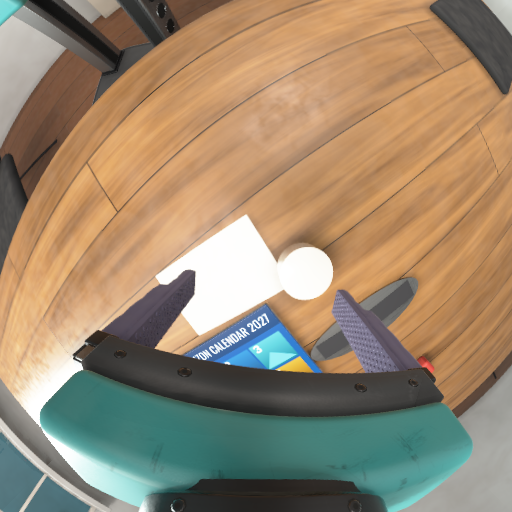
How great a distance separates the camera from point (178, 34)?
0.955ft

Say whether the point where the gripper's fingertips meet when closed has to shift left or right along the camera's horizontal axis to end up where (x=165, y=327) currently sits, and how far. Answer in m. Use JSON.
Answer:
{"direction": "left", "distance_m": 0.068}

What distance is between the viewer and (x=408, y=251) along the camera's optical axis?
36.8 cm

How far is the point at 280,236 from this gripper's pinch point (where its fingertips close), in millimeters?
182

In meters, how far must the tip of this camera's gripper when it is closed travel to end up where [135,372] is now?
0.154

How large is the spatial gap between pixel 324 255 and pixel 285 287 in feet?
0.242

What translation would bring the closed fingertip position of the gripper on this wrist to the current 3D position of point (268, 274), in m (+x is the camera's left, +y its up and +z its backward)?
(-0.012, 0.002, -0.179)

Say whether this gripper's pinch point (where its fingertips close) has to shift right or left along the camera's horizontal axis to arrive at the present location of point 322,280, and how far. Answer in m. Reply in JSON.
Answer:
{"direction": "right", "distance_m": 0.090}

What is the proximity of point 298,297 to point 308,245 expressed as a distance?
7.9 cm

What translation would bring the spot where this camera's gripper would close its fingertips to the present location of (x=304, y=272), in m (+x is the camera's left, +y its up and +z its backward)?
(-0.062, 0.009, -0.125)

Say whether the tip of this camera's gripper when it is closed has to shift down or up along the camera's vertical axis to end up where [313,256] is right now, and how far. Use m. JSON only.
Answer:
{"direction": "up", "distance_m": 0.032}

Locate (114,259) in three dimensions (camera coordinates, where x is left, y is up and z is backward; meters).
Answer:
(0.277, -0.007, -0.394)

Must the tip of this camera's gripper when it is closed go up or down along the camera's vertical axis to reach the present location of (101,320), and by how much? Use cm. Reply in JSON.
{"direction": "down", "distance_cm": 11.2}

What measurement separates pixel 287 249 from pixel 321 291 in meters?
0.084

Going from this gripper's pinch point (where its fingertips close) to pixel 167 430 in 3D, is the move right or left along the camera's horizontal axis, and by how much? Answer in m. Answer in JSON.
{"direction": "left", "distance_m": 0.030}

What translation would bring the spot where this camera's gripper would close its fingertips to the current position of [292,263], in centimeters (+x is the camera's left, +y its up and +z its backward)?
(-4.3, 2.2, -12.2)

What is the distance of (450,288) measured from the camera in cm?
38.0

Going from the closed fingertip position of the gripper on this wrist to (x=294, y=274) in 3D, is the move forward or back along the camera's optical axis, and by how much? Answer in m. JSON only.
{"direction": "forward", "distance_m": 0.125}

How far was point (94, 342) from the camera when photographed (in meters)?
0.078

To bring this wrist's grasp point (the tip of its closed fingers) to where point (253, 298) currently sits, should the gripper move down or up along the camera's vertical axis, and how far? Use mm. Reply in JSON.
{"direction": "down", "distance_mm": 40}
